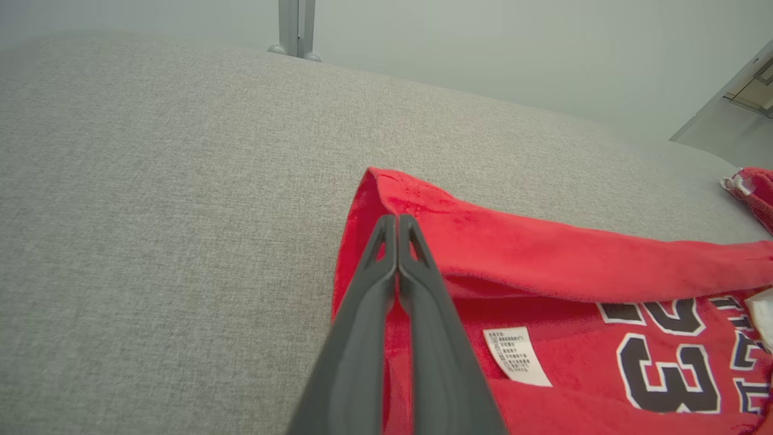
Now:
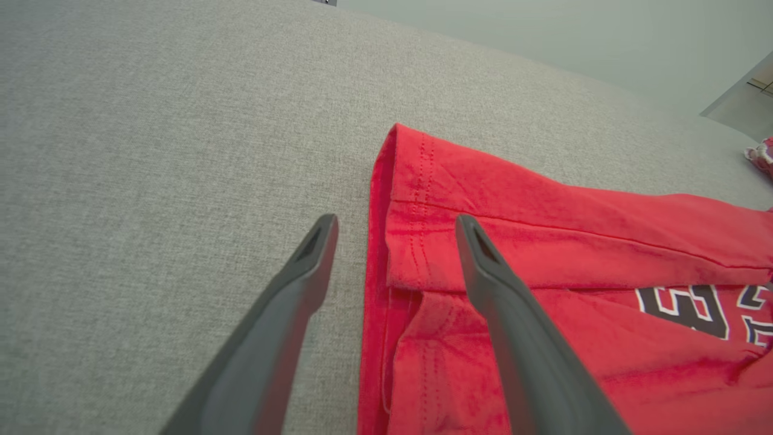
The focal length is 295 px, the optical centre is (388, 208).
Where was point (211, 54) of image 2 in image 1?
[167, 132]
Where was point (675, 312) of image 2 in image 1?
[663, 388]
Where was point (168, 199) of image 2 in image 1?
[110, 316]
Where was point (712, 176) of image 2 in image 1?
[691, 216]
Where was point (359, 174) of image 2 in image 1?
[322, 265]
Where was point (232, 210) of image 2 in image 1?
[180, 324]
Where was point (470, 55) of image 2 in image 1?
[441, 106]
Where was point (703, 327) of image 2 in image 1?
[692, 402]
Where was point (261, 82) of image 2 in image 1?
[220, 162]
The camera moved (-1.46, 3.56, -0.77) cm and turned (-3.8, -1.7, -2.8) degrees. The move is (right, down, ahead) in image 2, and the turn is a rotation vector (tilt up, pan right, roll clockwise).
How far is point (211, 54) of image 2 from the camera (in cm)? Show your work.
Same point in image 1: (167, 132)
Lens distortion: small
Corrected for the turn = (167, 132) rotated by (3.8, 1.7, 2.8) degrees = (180, 102)
Parallax in y = 102 - 54 = 48 px
Pixels from centre = 102 - 208 = -106 px
Depth = (focal length × move down - pixels from centre × move ahead) / parallax = (295 × 3.56 - (-106) × (-0.77)) / 48 = (1050.2 - 81.62) / 48 = 968.58 / 48 = 20.2 cm
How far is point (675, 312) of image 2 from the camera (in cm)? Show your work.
Same point in image 1: (663, 388)
Lens distortion: too large to triangulate
Depth by eye ≈ 15.9 cm
